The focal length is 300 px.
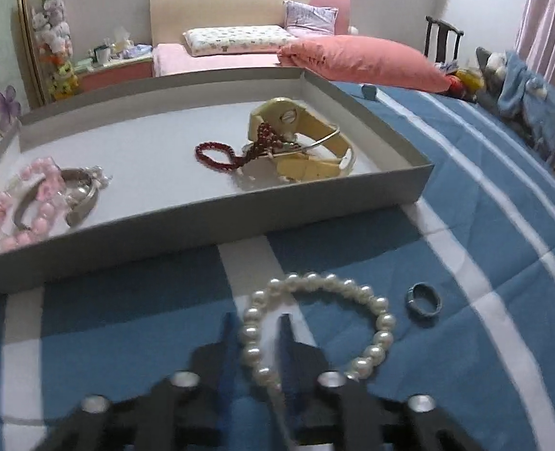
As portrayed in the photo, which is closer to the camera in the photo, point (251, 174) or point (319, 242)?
point (319, 242)

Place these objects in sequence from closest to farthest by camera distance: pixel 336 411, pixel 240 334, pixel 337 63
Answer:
1. pixel 336 411
2. pixel 240 334
3. pixel 337 63

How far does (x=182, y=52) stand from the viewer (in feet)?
4.853

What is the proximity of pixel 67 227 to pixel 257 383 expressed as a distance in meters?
0.146

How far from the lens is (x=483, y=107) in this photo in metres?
1.489

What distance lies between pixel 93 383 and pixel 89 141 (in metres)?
0.217

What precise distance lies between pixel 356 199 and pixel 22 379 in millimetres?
205

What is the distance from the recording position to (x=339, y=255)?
0.528 feet

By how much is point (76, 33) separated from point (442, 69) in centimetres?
269.4

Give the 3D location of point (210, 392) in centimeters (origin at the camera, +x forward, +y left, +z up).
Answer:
(7.0, 1.8, -4.5)

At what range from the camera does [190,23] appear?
159.2 centimetres

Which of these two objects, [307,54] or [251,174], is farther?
[307,54]

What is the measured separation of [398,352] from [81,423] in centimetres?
13.1

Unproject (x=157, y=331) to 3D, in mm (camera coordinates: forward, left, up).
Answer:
(118, 53, -47)

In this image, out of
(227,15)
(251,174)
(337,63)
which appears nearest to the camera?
(251,174)

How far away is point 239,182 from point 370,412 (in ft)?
0.527

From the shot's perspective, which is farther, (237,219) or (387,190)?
(387,190)

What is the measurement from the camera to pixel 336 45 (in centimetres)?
105.3

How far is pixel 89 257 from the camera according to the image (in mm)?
123

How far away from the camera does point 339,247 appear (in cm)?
16.5

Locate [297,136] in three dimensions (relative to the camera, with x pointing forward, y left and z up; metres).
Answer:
(0.250, -0.018, 0.078)

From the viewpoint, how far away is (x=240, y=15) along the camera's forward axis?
166.6 cm

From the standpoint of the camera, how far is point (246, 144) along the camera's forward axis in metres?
0.231
